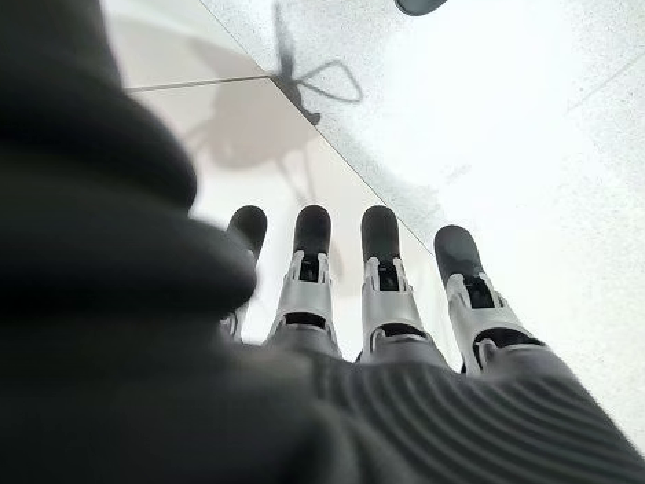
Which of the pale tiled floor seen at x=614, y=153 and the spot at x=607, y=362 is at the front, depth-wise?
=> pale tiled floor seen at x=614, y=153
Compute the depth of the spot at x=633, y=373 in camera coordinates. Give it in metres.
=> 0.686
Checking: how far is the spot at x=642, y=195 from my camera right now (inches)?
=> 23.1
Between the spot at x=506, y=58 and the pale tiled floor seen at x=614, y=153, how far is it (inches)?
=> 7.9
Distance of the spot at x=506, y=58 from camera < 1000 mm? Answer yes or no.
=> yes
